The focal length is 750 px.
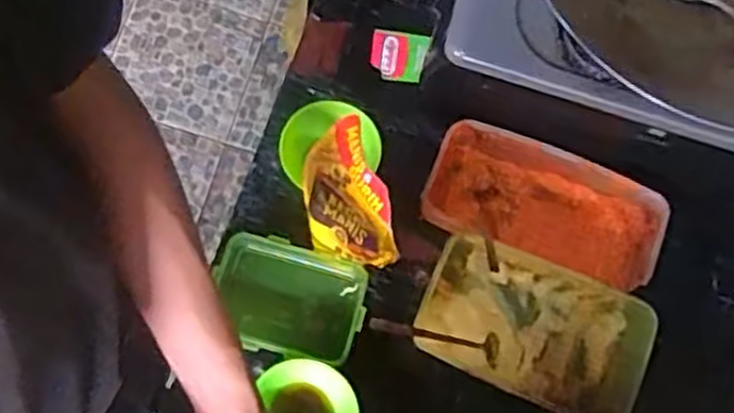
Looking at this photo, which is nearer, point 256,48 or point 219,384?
point 219,384

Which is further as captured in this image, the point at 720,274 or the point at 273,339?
the point at 720,274

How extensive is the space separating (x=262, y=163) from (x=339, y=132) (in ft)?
0.72

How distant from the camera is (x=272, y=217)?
2.865 feet

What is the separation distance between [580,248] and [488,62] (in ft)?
0.85

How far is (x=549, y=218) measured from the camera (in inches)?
35.41

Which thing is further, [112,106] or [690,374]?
[690,374]

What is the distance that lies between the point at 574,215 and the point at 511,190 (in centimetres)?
7.8

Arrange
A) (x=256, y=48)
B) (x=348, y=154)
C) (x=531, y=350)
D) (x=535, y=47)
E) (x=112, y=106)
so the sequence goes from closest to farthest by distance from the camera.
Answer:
(x=112, y=106) → (x=348, y=154) → (x=535, y=47) → (x=531, y=350) → (x=256, y=48)

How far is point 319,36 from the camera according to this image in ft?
3.08

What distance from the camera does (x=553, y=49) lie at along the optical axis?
759 mm

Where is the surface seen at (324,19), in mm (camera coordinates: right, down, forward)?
(-53, -233, 937)

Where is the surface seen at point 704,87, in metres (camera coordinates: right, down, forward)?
(0.321, -0.113, 0.743)

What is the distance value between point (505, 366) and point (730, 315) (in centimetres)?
29.2

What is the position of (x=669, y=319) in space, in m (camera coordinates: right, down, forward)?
(0.365, 0.137, 0.940)

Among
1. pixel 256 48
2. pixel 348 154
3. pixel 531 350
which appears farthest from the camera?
pixel 256 48

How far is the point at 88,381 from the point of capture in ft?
1.36

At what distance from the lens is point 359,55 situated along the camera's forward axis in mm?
935

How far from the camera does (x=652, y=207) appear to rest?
2.849 feet

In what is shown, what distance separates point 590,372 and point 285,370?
336mm

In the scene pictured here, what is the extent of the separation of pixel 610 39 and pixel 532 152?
159 mm

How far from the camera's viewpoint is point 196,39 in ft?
5.24

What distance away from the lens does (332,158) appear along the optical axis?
70.4 cm
